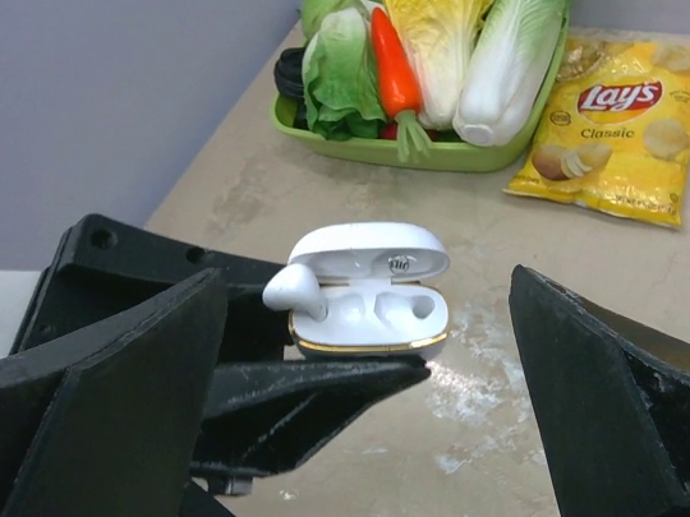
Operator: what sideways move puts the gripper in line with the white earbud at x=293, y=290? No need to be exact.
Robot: Approximately 1 in to the left.
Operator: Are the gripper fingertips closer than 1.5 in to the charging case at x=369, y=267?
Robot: yes
